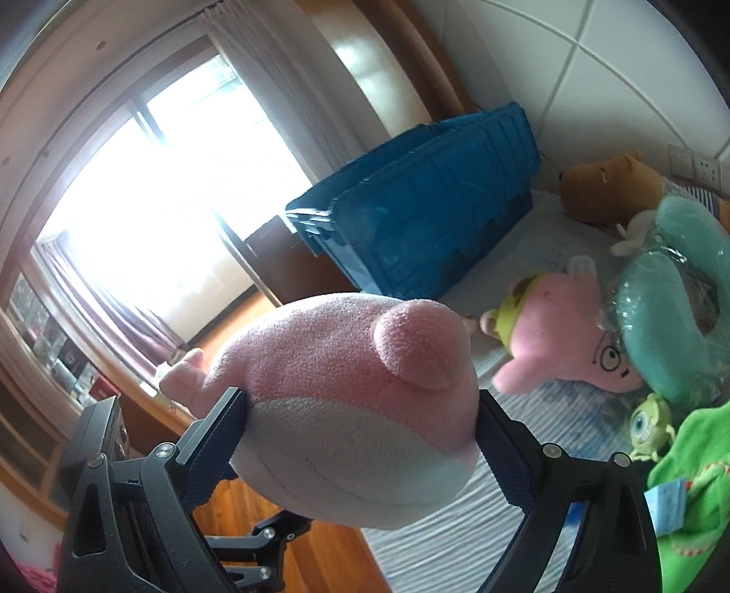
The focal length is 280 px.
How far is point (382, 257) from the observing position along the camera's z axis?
45.1 cm

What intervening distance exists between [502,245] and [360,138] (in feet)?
4.338

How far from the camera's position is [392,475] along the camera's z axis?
87 mm

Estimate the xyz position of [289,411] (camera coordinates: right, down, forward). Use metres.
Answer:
(-0.025, 0.036, 0.094)

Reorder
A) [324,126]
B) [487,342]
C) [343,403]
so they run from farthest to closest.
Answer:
[324,126] > [487,342] > [343,403]

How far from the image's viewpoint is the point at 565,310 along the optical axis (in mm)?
282

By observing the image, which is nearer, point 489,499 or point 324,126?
point 489,499

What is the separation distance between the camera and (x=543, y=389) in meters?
0.330

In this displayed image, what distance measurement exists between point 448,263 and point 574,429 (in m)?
0.367

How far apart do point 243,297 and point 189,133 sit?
2804 millimetres

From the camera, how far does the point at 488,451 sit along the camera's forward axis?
87 mm

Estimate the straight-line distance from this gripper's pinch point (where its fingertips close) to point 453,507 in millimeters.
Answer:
289

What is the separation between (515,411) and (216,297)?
159.74 inches

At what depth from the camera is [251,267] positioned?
168.4 centimetres

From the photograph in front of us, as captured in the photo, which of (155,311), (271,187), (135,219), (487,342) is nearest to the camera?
(487,342)

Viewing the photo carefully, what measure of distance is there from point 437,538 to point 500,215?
59.5cm

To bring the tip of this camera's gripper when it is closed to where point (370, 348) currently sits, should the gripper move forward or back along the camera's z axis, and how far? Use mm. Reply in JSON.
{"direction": "back", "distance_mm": 29}

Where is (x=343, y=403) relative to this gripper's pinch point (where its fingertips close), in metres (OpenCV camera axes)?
(-0.006, -0.006, -0.040)

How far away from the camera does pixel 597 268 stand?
394 millimetres

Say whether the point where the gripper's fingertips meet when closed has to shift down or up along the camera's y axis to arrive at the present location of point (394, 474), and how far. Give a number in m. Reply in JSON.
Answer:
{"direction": "down", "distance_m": 0.021}

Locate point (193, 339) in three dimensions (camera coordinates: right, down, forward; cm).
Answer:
(-254.2, 44.3, 376.7)

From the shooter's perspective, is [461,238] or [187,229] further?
[187,229]

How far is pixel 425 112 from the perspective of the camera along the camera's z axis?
2.489 ft

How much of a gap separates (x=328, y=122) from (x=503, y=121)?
1298mm

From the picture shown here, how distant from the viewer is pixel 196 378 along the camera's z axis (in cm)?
12.6

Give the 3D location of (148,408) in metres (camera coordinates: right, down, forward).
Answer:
(-1.717, 0.795, 1.725)

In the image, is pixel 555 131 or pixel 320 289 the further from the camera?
pixel 320 289
